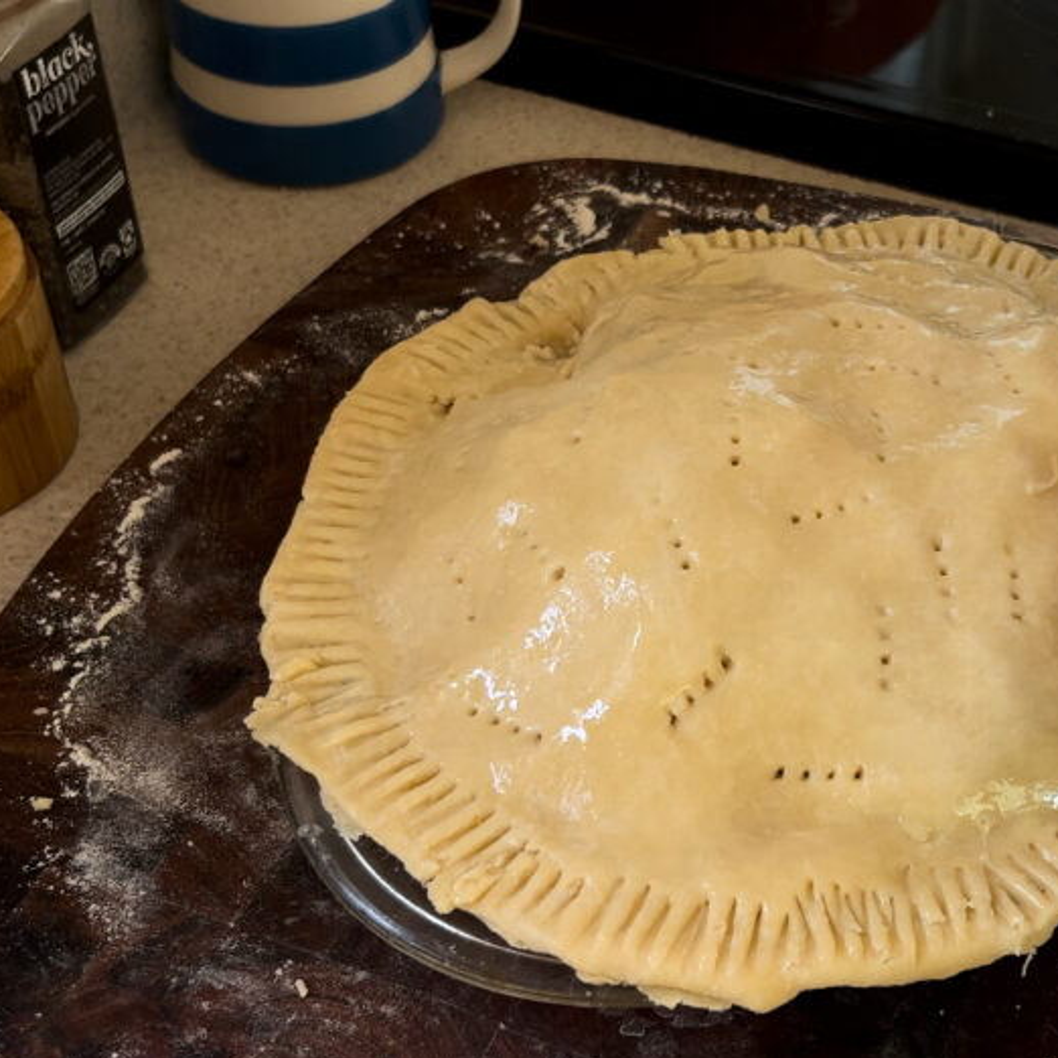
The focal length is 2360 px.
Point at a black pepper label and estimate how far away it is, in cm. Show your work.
Position in the image: (78, 163)
Edge pixels: (57, 39), (100, 292)
Size in the image = √((100 − 57)² + (292 − 39)²) = 257 px
Physical size ≈ 7.6 cm
Depth = focal length × physical size ÷ size in the image = 2360 × 7.6 ÷ 257 = 69.8 cm
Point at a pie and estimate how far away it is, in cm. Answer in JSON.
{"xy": [757, 609], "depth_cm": 56.8}
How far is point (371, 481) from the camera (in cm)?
64.1
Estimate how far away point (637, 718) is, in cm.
56.2
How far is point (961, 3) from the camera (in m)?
0.86
